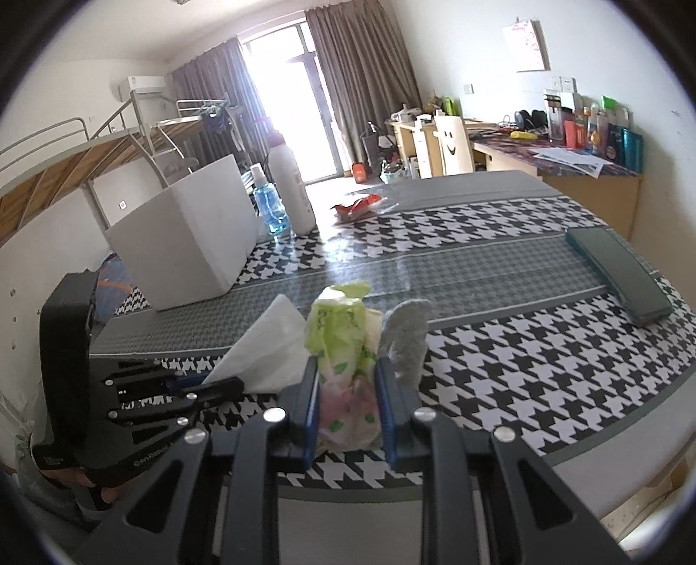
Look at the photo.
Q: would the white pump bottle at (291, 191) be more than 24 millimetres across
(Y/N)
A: Y
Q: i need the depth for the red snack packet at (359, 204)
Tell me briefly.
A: Somewhere near 386 millimetres.
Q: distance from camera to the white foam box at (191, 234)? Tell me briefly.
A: About 265 millimetres from the camera.
